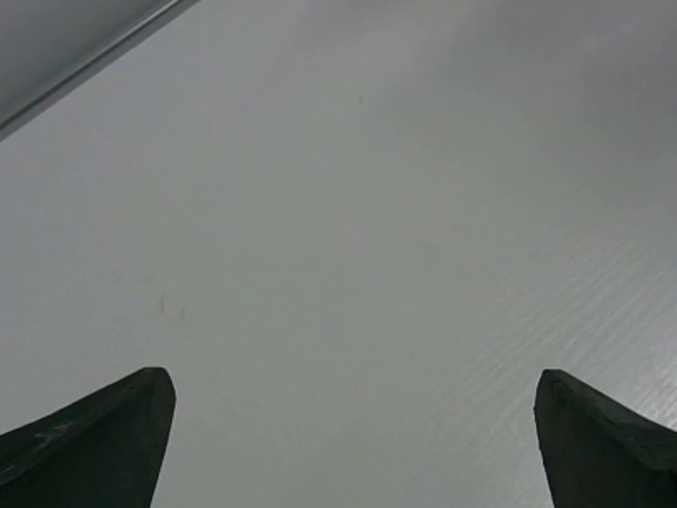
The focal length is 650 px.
* **range delta the spot at pixel (485, 424) minus the spot at pixel (25, 505):** 20.9 cm
* **the spot at pixel (411, 267) / the spot at pixel (404, 237) distance:** 2.0 cm
* **measured depth of the spot at pixel (676, 68):** 37.7 cm
* **Euclidean the spot at pixel (676, 68)–the spot at pixel (25, 505):** 40.3 cm
